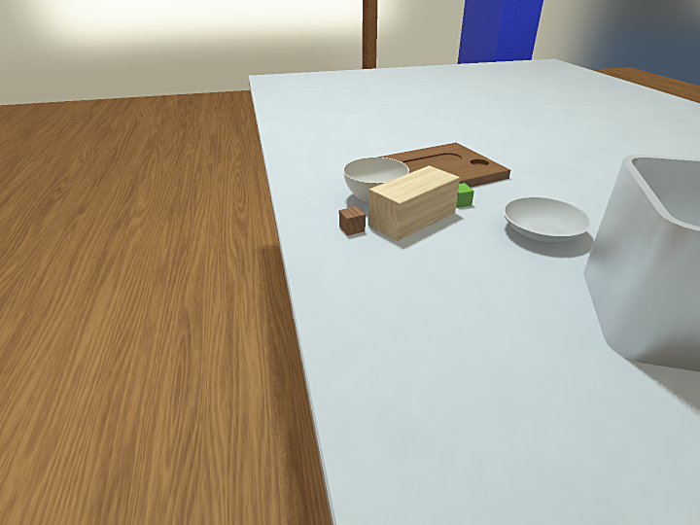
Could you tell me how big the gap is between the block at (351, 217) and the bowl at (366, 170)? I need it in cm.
3.6
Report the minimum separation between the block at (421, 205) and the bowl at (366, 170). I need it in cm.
0.5
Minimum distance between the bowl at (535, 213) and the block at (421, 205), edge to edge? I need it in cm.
6.8
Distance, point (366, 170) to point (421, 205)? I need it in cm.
16.5
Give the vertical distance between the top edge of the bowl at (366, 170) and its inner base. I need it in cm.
4.6
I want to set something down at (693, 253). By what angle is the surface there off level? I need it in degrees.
90
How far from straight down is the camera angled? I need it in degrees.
56
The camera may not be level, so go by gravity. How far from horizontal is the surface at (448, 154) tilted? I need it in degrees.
5
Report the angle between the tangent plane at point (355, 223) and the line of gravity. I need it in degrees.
0
